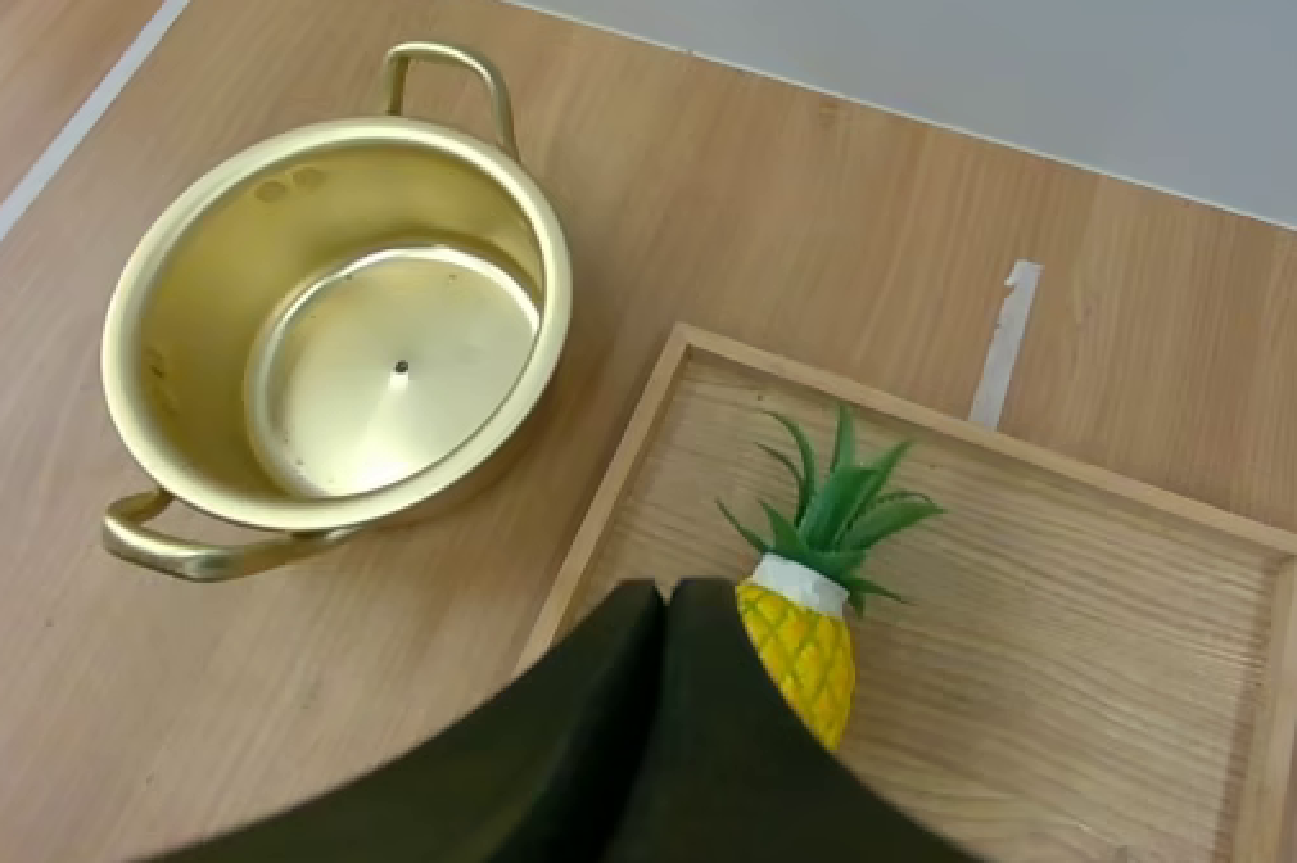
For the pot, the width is 0.165 m.
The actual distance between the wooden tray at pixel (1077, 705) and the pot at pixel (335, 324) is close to 0.335 m.
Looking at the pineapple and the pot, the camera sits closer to the pineapple.
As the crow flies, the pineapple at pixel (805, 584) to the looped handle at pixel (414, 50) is 0.246 m.
